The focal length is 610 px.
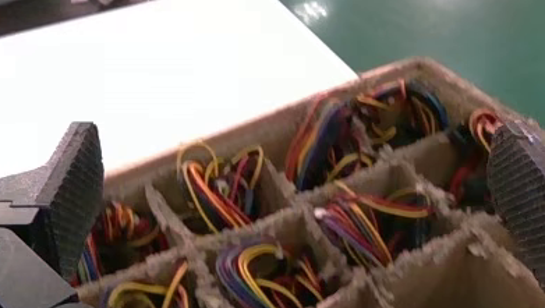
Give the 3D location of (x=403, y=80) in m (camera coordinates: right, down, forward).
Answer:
(0.114, -0.066, 0.534)

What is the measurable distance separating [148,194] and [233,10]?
2.764 feet

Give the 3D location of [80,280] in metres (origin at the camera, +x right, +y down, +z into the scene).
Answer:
(-0.132, 0.086, 0.418)

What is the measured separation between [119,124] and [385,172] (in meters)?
0.595

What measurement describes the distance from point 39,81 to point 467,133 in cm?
82.0

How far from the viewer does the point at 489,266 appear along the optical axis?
43.9cm

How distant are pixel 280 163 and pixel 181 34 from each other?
730 mm

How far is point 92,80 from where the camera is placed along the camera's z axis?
107.6 centimetres

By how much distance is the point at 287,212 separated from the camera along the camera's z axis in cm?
46.2

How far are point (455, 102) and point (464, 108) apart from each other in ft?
0.036

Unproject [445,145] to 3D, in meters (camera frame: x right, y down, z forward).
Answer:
(0.148, -0.008, 0.528)

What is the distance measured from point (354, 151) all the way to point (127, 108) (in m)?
0.592

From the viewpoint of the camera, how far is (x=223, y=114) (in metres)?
0.997

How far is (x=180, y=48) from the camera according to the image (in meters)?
1.148

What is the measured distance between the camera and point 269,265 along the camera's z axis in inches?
17.92

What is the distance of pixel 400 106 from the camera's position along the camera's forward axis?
54.7 centimetres

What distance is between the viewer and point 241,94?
1039 mm

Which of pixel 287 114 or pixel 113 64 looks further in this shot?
pixel 113 64

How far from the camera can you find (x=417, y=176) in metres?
0.495
